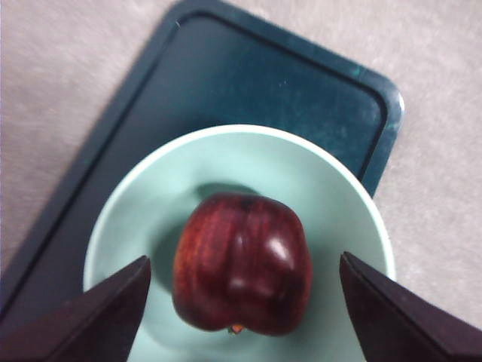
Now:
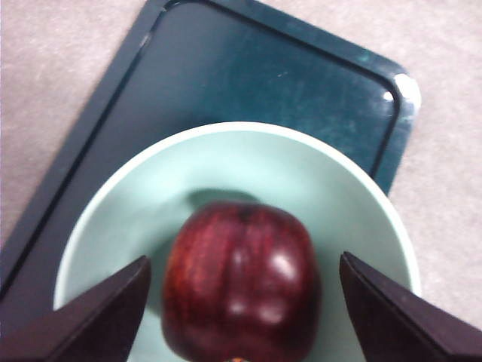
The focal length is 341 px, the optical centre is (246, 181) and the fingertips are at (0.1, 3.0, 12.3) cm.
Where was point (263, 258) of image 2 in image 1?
[261, 239]
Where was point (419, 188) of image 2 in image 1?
[403, 188]
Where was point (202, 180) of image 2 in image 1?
[209, 174]
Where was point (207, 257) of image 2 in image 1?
[214, 237]
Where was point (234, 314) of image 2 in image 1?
[236, 286]
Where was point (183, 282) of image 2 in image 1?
[193, 257]
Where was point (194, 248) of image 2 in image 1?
[203, 229]
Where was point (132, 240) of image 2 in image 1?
[148, 225]
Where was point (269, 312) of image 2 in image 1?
[265, 285]
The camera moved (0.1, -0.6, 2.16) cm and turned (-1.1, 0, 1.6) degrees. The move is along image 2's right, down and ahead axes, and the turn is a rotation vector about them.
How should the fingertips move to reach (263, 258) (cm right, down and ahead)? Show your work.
Match in image 1: (261, 239)
Lens distortion: small
Without the rotation = (261, 239) rotated by (1.1, 0, -1.6) degrees = (262, 232)
Shift in y = 232 − 258 = -26 px
Pixels from centre = 232 − 181 = 51 px
Depth = (focal length × move down − pixels from centre × move ahead) / shift = (341 × (-0.6) − 51 × 2.16) / (-26) = (-204.6 − 110.16) / (-26) = -314.76 / (-26) = 12.1 cm
Right of the camera = (x − centre x) × depth / focal length = (263 − 246) × 12.1 / 341 = 0.6 cm
Down from the camera = (y − centre y) × depth / focal length = (258 − 181) × 12.1 / 341 = 2.7 cm
Offset = (right, down, depth) − fingertips = (0.6, 2.7, 12.1) − (0.1, 3.0, 12.3) = (0.5, -0.3, -0.2) cm
Between the fingers? yes
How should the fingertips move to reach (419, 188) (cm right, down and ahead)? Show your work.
Match in image 1: (403, 188)
Lens distortion: small
Without the rotation = (403, 188) rotated by (1.1, 0, -1.6) degrees = (403, 177)
Shift in x = 403 − 419 = -16 px
Pixels from centre = 403 − 246 = 157 px
Depth = (focal length × move right − pixels from centre × move ahead) / shift = (341 × 0.1 − 157 × 2.16) / (-16) = (34.1 − 339.12) / (-16) = -305.02 / (-16) = 19.1 cm
Right of the camera = (x − centre x) × depth / focal length = (419 − 246) × 19.1 / 341 = 9.7 cm
Down from the camera = (y − centre y) × depth / focal length = (188 − 181) × 19.1 / 341 = 0.4 cm
Offset = (right, down, depth) − fingertips = (9.7, 0.4, 19.1) − (0.1, 3.0, 12.3) = (9.6, -2.6, 6.8) cm
Between the fingers? no
